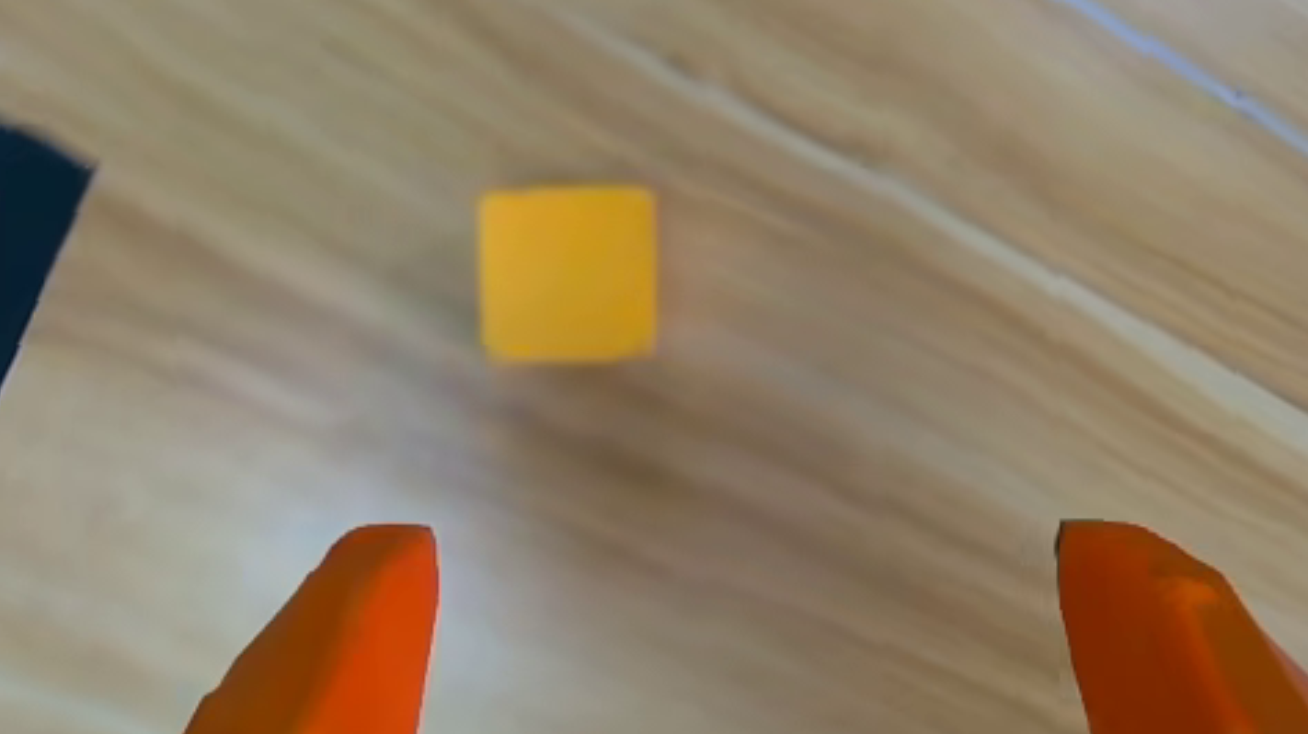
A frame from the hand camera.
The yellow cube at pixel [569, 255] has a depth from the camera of 28 centimeters.
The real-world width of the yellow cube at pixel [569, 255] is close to 5 centimeters.
